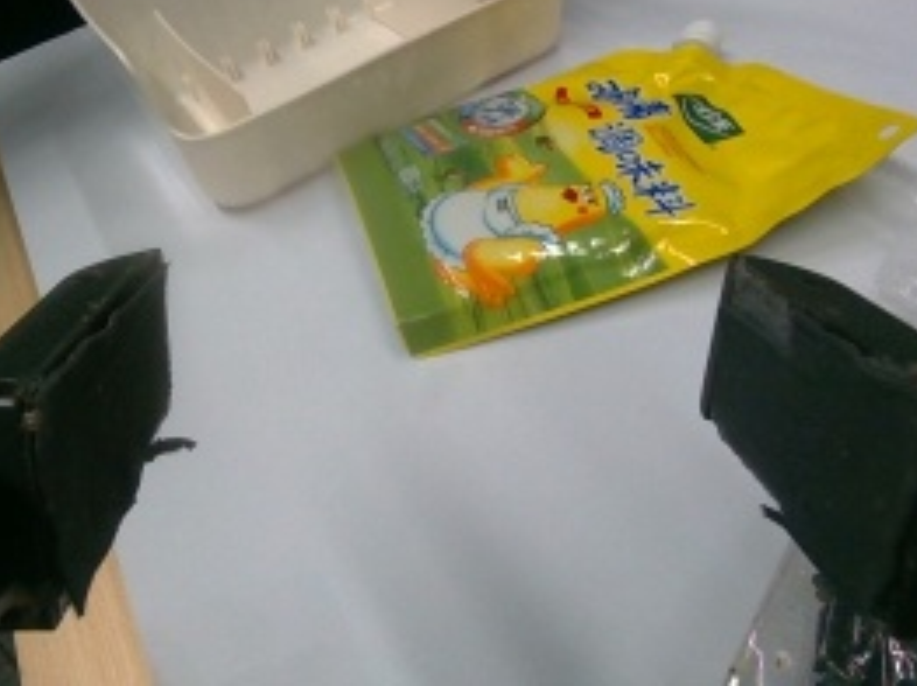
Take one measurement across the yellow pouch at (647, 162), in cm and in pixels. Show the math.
Real size: about 19.6 cm
Opposite edges: (377, 253), (845, 97)
Size in the image = sqrt((845 - 377)^2 + (253 - 97)^2) = 493 px
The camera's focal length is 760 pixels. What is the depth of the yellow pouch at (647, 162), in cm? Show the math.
Distance = focal length * real size / size in the image = 760 * 19.6 / 493 = 30.2 cm
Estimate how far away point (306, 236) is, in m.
0.35
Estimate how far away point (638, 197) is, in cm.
29.3
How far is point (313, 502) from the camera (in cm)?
25.1
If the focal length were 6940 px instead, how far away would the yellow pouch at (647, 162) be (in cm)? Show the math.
Distance = focal length * real size / size in the image = 6940 * 19.6 / 493 = 275.9 cm
